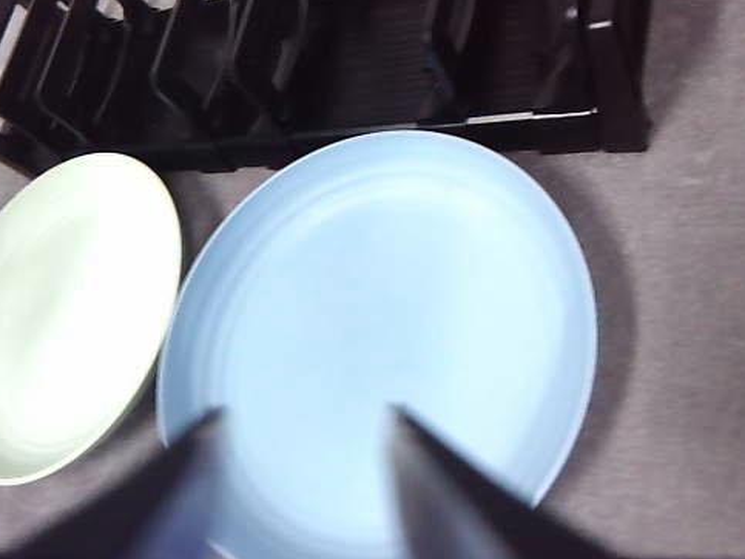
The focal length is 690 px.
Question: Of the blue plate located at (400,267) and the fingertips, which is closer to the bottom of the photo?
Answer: The fingertips are nearer the bottom of the photo than the blue plate located at (400,267).

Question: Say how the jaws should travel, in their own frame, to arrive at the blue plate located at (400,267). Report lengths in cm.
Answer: Move the gripper 4.3 centimetres to the right, 3.6 centimetres down and 18.9 centimetres forward.

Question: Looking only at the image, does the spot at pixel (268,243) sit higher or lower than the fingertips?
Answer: The spot at pixel (268,243) is higher in the image.

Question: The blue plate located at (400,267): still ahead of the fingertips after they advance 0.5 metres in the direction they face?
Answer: Nope

